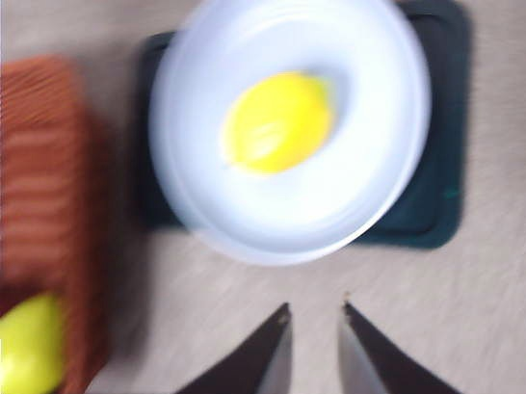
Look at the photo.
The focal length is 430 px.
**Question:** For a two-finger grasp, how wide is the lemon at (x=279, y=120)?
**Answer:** 6.9 centimetres.

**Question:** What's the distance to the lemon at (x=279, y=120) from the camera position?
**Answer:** 25.5 centimetres.

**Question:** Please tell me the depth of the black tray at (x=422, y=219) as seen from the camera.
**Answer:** 27.8 centimetres.

